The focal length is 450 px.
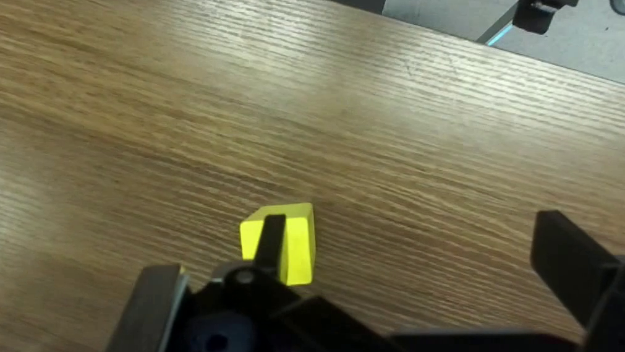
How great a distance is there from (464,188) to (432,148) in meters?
0.030

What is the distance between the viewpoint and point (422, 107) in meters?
0.255

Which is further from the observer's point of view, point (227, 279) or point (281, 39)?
point (281, 39)

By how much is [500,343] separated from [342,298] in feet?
0.586

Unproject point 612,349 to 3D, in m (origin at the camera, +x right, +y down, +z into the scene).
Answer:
(0.054, 0.031, 0.079)

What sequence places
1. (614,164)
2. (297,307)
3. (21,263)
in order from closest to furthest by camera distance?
(297,307) → (614,164) → (21,263)

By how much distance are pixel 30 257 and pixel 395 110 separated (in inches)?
9.05

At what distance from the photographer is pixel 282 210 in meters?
0.250

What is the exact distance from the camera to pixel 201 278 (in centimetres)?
26.9

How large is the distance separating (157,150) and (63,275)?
0.094 m

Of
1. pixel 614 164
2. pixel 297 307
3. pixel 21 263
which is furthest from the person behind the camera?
pixel 21 263

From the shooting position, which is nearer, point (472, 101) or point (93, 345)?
point (472, 101)

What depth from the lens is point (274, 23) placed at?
25.7cm

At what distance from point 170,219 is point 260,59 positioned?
10.6 cm

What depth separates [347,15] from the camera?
10.02 inches

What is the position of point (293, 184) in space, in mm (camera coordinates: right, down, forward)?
(-11, 5, 262)

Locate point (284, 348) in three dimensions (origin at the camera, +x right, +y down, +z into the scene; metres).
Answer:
(-0.006, 0.035, 0.092)

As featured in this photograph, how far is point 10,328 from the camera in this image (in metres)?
0.278

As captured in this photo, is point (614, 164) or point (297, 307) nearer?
point (297, 307)

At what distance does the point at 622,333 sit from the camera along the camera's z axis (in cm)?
8.4

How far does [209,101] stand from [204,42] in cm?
3.3

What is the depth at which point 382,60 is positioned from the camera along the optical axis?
0.255 metres

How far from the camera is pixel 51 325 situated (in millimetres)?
276
